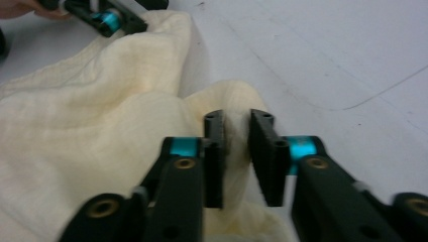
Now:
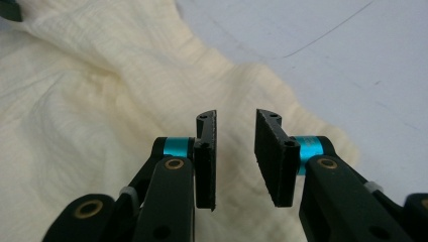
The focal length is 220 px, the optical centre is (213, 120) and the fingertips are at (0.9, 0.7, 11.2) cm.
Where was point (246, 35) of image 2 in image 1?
[297, 76]
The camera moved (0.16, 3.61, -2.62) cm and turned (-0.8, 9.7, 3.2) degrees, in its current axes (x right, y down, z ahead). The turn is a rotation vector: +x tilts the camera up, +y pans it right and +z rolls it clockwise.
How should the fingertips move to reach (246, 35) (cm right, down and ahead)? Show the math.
In image 1: (297, 76)
Lens distortion: small
Without the rotation = (297, 76) rotated by (0.8, -9.7, -3.2) degrees = (254, 72)
Disparity in y = 72 - 35 = 37 px
Pixels from centre = 72 - 120 = -48 px
Depth = (focal length * move down - pixels from centre * move ahead) / disparity = (220 * 3.61 - (-48) * (-2.62)) / 37 = (794.2 - 125.76) / 37 = 668.44 / 37 = 18.1 cm
Right of the camera = (x - centre x) * depth / focal length = (246 - 213) * 18.1 / 220 = 2.7 cm
Down from the camera = (y - centre y) * depth / focal length = (35 - 120) * 18.1 / 220 = -7.0 cm
Offset = (right, down, depth) - fingertips = (2.7, -7.0, 18.1) - (0.9, 0.7, 11.2) = (1.8, -7.7, 6.9) cm
Would closing now pinch that exact spot? no
